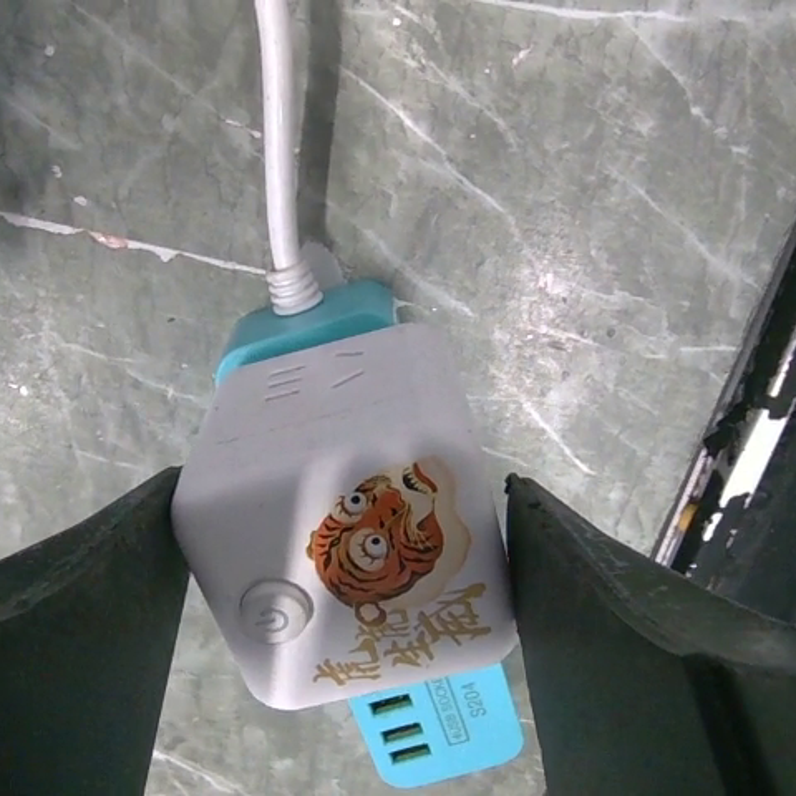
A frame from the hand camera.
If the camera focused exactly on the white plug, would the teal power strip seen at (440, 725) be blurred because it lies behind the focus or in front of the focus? behind the focus
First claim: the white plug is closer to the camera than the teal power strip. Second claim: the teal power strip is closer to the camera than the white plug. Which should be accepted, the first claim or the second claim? the first claim
